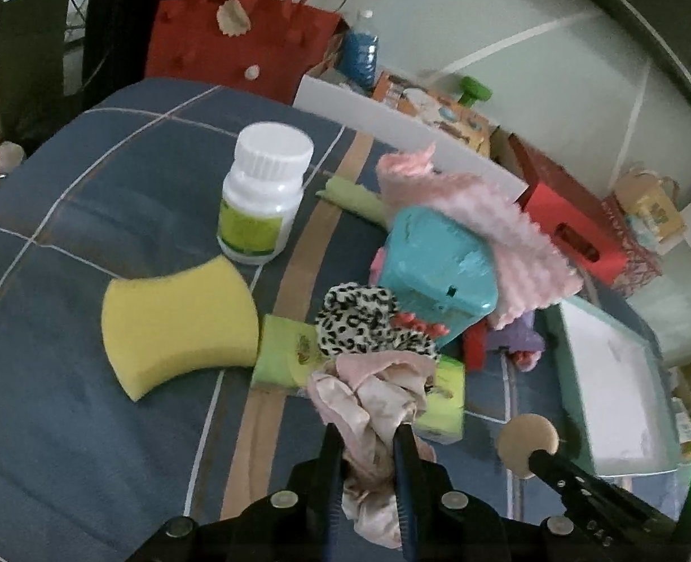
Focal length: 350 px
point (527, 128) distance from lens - 74.1 cm
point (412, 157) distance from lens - 26.5 cm
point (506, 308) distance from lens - 24.6 cm
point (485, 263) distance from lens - 24.3 cm
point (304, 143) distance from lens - 22.9 cm
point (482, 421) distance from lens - 26.2 cm
